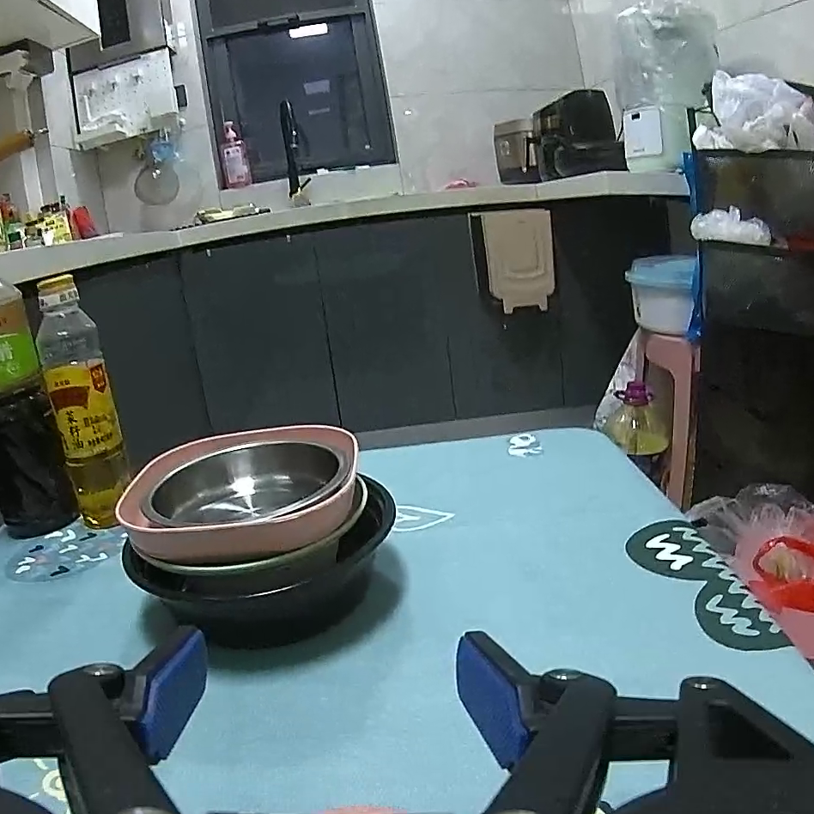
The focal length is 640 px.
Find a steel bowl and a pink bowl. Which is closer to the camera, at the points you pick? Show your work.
Steel bowl: at (255, 481), depth ≈ 41.0 cm
Pink bowl: at (221, 543), depth ≈ 32.2 cm
Depths: 32.2 < 41.0
Closer to the camera: pink bowl
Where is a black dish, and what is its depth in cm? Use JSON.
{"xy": [279, 616], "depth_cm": 33.8}
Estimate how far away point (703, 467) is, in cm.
113.9
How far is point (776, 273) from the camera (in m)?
0.76
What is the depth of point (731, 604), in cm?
30.3
